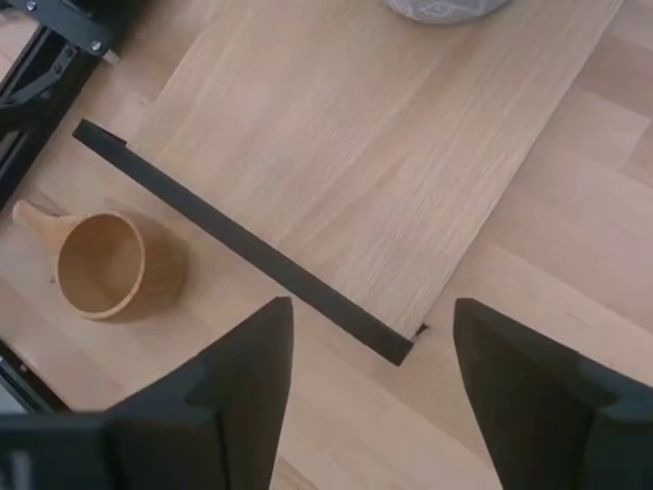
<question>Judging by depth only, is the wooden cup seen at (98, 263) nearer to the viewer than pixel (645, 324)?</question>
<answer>Nope.</answer>
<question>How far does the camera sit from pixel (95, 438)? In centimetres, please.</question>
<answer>3.3 centimetres.</answer>
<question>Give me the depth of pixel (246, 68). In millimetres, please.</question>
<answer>250 millimetres.</answer>
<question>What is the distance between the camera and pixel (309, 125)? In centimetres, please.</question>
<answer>23.2 centimetres.</answer>
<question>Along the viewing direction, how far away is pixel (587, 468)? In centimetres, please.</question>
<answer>6.0 centimetres.</answer>
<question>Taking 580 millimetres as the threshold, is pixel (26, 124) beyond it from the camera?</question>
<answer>Nope.</answer>
